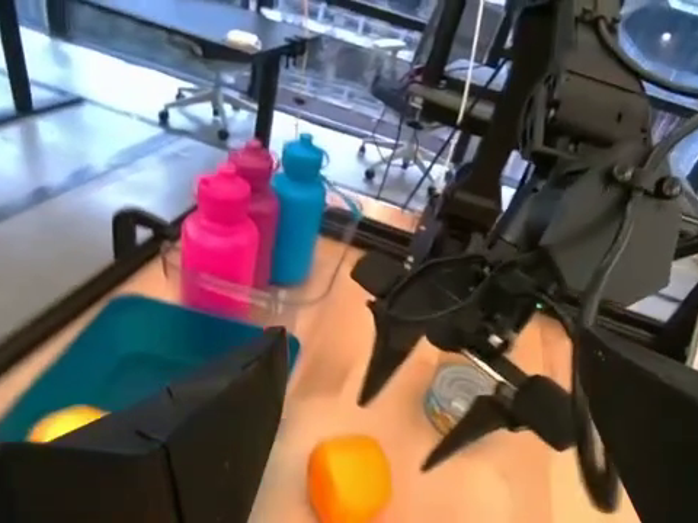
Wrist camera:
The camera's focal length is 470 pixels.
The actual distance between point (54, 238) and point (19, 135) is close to 0.99 m.
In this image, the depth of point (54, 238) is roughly 2.00 m.
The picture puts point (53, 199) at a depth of 2.22 m.
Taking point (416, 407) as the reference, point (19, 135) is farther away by 2.08 m.
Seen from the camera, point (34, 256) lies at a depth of 1.89 m.
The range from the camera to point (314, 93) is 3.50 m.
